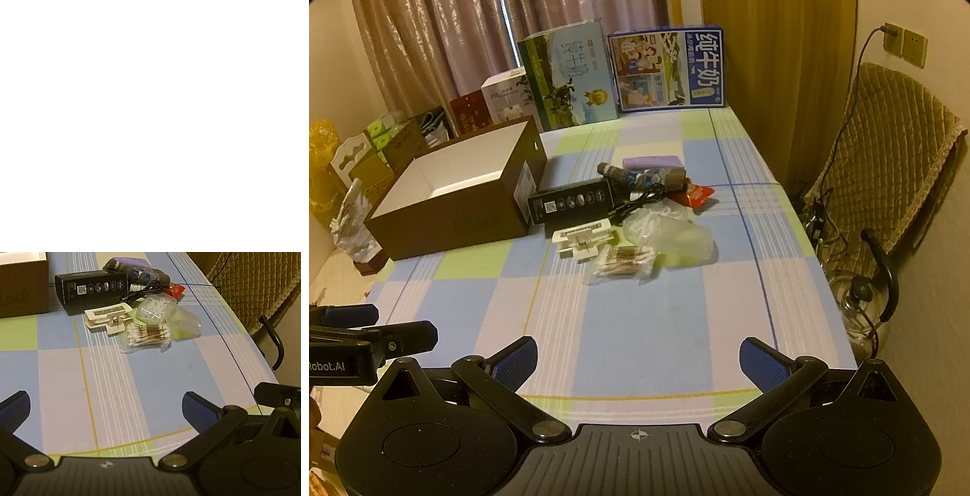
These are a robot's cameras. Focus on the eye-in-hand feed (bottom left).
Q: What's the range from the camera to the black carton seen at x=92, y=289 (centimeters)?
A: That's 39.0cm.
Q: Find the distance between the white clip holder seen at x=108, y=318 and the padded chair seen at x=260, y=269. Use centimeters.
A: Just about 78.5cm.
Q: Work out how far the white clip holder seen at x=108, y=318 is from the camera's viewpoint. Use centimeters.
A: Close to 39.2cm.
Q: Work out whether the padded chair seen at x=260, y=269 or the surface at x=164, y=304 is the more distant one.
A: The padded chair seen at x=260, y=269.
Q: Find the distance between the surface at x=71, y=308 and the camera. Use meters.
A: Approximately 0.417m.
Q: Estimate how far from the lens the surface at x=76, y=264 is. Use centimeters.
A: Around 49.5cm.
